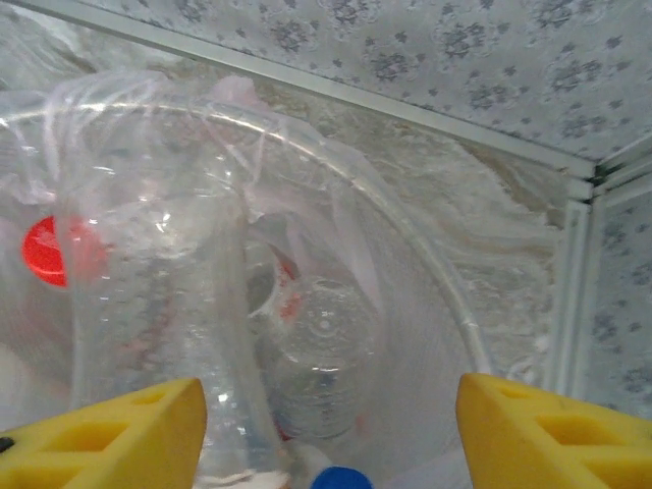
Input: Along the gripper's forward direction, how far do the fingertips have left to the red cap seen at 42,254? Measure in millimeters. Roughly is fine.
Output: About 76 millimetres
Input: Is the red cap seen at 42,254 on the left or right of the gripper as seen in the photo?
Output: Left
Input: Work out how far left or right the bottle seen at 320,348 is from the claw. Measure in millimeters. Roughly is fine.
Output: 4 millimetres left
Input: how much further forward from the gripper tips to the bottle seen at 320,348
Measure in millimeters. Roughly is fine.
Output: About 90 millimetres
